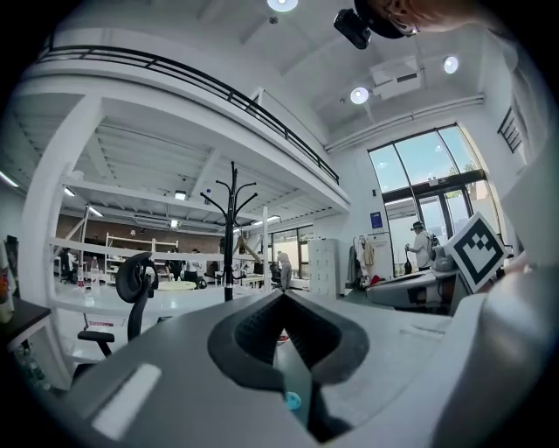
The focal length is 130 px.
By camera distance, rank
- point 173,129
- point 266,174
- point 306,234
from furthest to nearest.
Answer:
point 306,234 → point 266,174 → point 173,129

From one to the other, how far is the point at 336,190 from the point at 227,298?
320.6 cm

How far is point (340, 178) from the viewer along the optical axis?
4124 mm

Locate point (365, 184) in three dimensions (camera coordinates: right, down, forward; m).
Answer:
(2.620, -1.196, 3.587)

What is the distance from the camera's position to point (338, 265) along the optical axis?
3747mm

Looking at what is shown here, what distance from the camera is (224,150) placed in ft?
4.52

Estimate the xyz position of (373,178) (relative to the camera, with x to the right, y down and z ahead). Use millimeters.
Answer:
(2837, -1373, 3445)

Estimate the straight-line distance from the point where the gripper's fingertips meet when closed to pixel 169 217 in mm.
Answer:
1691

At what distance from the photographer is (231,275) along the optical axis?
711 millimetres

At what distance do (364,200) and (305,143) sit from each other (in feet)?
7.91

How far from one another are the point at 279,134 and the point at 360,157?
3023 mm

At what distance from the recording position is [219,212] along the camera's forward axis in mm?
1131

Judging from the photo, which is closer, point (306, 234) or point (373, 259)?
point (373, 259)

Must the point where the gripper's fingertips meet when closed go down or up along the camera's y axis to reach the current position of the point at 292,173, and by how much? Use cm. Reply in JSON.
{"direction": "up", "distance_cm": 80.7}

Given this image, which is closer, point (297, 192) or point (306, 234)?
point (297, 192)

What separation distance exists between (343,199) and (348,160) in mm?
1586

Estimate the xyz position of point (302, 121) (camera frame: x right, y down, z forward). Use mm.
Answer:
(636, -2966, 3263)

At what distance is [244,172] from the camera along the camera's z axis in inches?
89.85

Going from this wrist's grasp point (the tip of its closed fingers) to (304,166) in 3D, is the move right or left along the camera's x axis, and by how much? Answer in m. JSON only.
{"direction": "right", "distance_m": 0.413}

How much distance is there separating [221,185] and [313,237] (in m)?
3.56

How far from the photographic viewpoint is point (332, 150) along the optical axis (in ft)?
13.54

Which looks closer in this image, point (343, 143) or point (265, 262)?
point (265, 262)

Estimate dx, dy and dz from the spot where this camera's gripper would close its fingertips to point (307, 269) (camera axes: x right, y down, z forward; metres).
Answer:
(1.040, 1.773, 4.773)

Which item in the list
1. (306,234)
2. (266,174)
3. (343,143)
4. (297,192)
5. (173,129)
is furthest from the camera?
(306,234)

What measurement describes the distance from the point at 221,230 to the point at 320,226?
12.256 ft

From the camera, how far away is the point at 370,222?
11.098 feet

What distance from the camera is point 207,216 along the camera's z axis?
1.33m
